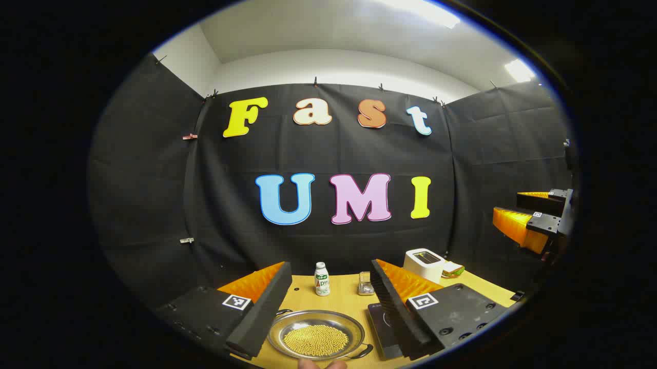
camera distance the point at [237, 135] minus the counter at [308, 294] ... 29.9 cm
depth to the point at [242, 112] ... 91.8 cm
the point at [231, 114] camera depth ... 91.2 cm
depth to the point at [258, 218] ... 87.8 cm
line length the counter at [308, 294] to the point at [231, 114] ... 133.6 cm
d(the point at [313, 198], the point at [242, 112]) ... 84.2 cm
sensor-to-point at [313, 198] distance ... 91.8 cm
camera range to the point at [189, 222] ... 81.1 cm
